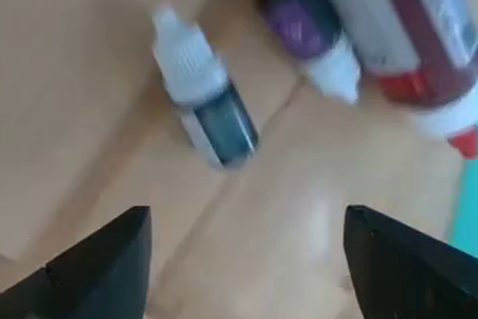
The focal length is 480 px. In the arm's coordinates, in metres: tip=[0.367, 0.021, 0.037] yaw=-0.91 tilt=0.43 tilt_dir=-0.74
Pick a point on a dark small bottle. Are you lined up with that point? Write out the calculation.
Dark small bottle: pixel (207, 110)
Spot straight below the gripper: (182, 169)
Gap right in the image ≈ 0.001 m
Gap up in the image ≈ 0.022 m
Image right, in the arm's axes = (cos(yaw), sin(yaw)) = (cos(-0.91), sin(-0.91)) = (0.614, -0.790)
Image up, in the arm's axes = (-sin(yaw), cos(yaw)) = (0.790, 0.614)
Move = gap right × image right + gap up × image up = 0.001 × (0.614, -0.790) + 0.022 × (0.790, 0.614) = (0.018, 0.013) m
New position = tip + move = (0.367, 0.021) + (0.018, 0.013) = (0.385, 0.034) m
Distance to move = √(0.018² + 0.013²) = 0.022 m
Lined up (within 0.02 m)? 0.022 ≥ 0.02, so no
